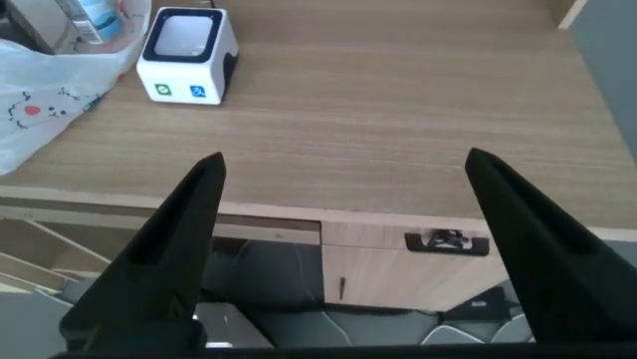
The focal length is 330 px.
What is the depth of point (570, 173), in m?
0.383
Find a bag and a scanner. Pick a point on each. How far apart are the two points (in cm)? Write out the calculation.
Bag: at (45, 100), depth ≈ 37.4 cm
Scanner: at (187, 67), depth ≈ 38.7 cm
Gap in the image plane ≈ 16.7 cm
Depth gap = 38.7 − 37.4 = 1.3 cm
Straight-line distance = √(gap in the image plane² + depth gap²) = √(16.7² + 1.3²) = 16.8 cm
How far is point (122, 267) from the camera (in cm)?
7.2
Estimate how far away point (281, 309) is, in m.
0.989
